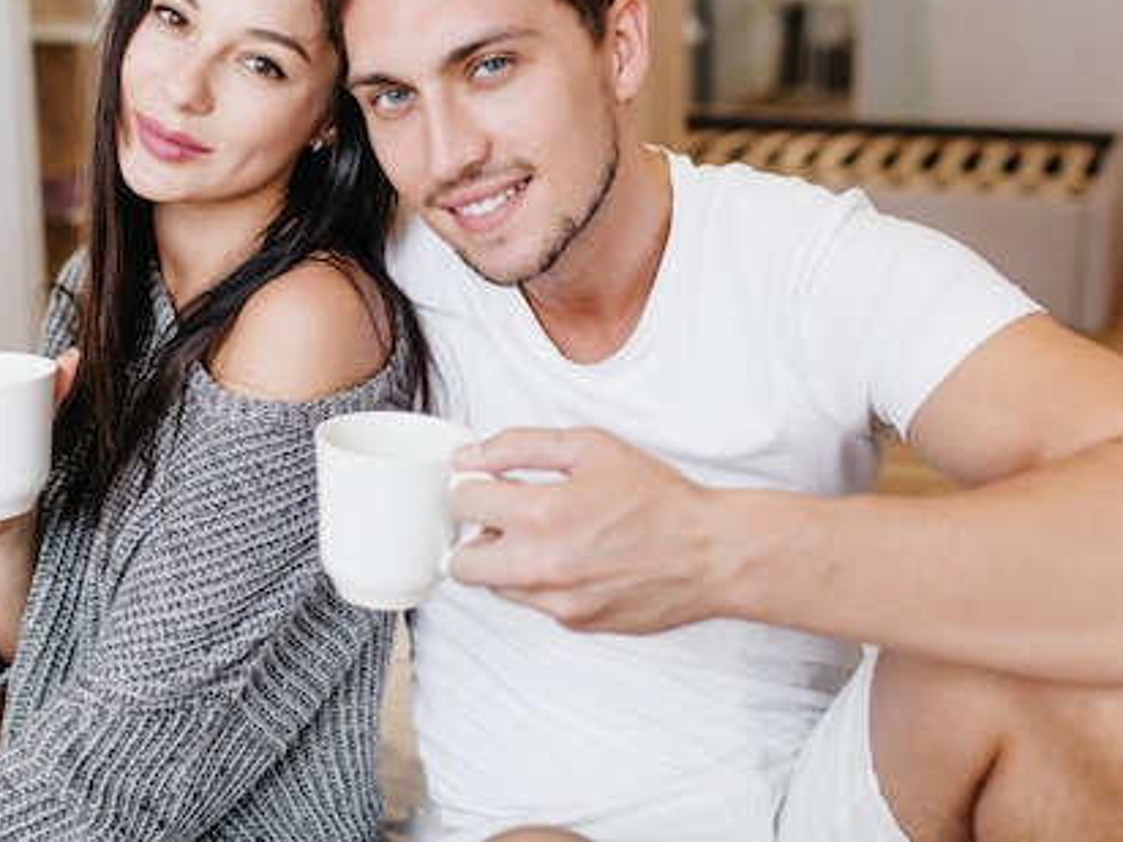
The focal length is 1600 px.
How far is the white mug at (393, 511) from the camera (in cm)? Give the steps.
Edges: (393, 411), (393, 612)
Physical size: about 10.3 cm
Size in pixels = 612 - 411 = 201 px
Depth = focal length * physical size / size in pixels = 1600 * 10.3 / 201 = 82.0 cm
